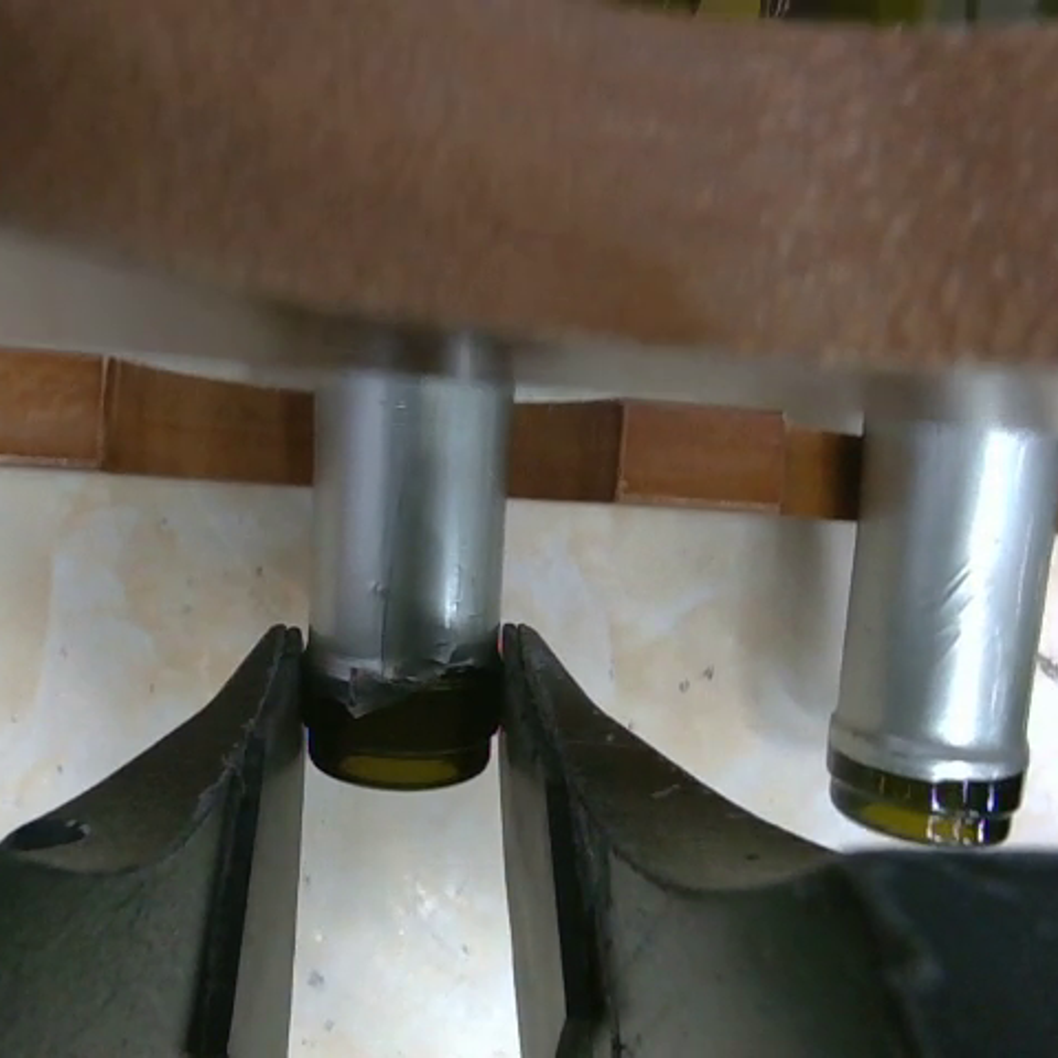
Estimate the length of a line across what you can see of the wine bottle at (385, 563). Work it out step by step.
True size ≈ 2.4 cm
Edges: (317, 561), (502, 568)
Size in pixels = √((502 - 317)² + (568 - 561)²) = 185 px
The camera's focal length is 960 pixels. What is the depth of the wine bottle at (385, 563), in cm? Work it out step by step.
Depth = focal length · true size / size in pixels = 960 · 2.4 / 185 = 12.5 cm
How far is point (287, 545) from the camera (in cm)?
16.8
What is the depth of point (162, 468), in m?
0.13
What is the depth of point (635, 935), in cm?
5.4
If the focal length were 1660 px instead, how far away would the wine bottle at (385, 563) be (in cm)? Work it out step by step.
Depth = focal length · true size / size in pixels = 1660 · 2.4 / 185 = 21.5 cm
